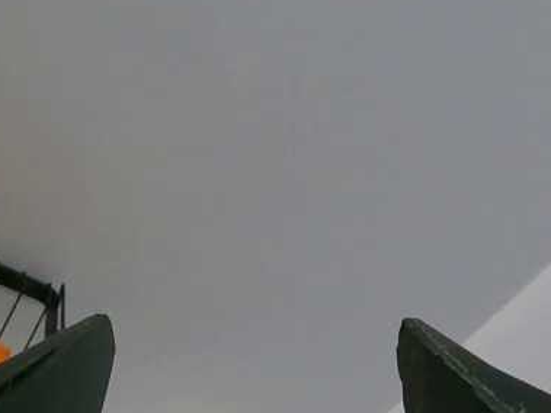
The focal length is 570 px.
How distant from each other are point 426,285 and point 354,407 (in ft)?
0.567

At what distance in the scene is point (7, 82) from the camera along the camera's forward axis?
1.239ft

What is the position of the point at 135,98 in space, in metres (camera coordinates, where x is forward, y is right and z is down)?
(0.406, -0.097, -0.075)

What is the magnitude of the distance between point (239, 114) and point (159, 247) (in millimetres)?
127

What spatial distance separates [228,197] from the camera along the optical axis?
0.463 meters

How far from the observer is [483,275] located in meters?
0.589

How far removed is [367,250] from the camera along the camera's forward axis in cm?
53.0

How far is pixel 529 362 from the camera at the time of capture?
57.5 centimetres

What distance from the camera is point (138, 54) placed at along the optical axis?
393 mm

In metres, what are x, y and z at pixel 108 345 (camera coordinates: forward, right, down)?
(0.145, -0.043, 0.036)

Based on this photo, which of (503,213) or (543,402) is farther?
(503,213)

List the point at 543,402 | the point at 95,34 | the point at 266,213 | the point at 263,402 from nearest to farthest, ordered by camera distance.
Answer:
1. the point at 543,402
2. the point at 95,34
3. the point at 266,213
4. the point at 263,402

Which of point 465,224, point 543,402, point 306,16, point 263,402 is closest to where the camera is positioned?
point 543,402

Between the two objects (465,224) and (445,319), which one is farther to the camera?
(445,319)

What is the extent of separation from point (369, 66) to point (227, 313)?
24.5 cm

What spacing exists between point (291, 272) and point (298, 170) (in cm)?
10.0

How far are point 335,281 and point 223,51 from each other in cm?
23.7

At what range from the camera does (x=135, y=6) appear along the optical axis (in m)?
0.379

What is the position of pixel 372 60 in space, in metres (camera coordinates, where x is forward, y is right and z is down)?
(0.440, 0.073, -0.108)

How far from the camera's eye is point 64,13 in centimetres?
36.9

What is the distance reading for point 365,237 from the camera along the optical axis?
52.2cm

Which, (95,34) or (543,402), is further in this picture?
(95,34)

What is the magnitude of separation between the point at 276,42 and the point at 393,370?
0.384 meters
